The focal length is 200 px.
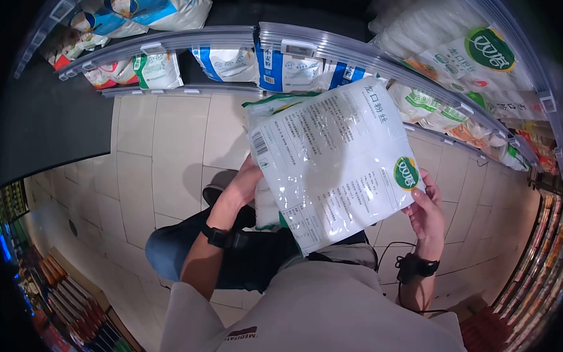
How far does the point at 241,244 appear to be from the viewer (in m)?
0.404

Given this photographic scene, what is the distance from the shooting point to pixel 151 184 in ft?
2.739

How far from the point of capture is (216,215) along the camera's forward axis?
38.5 centimetres

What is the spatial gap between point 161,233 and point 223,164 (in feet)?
1.537

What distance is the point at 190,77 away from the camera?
0.613 m

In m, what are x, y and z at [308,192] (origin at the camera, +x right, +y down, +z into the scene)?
(0.042, 0.027, 0.309)

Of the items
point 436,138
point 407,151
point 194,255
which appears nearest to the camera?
point 407,151

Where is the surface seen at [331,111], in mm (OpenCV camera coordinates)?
(78, -103, 294)

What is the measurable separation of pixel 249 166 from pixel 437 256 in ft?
1.474

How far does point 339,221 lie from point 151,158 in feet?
2.962

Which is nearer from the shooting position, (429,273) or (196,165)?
(429,273)

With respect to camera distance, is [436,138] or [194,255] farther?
[436,138]

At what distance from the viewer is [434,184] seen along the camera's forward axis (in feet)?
1.017

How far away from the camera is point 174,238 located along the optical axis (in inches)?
15.49

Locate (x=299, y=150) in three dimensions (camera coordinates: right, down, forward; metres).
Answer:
(0.029, -0.040, 0.306)

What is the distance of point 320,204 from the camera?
30.9cm

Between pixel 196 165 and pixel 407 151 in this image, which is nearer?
pixel 407 151

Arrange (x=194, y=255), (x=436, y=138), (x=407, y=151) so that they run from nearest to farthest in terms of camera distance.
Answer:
(x=407, y=151) < (x=194, y=255) < (x=436, y=138)

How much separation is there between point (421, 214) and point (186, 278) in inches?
19.37

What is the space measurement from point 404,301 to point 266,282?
362 millimetres

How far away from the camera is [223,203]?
0.387 m

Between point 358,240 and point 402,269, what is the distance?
0.204 metres

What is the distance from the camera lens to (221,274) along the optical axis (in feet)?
1.426
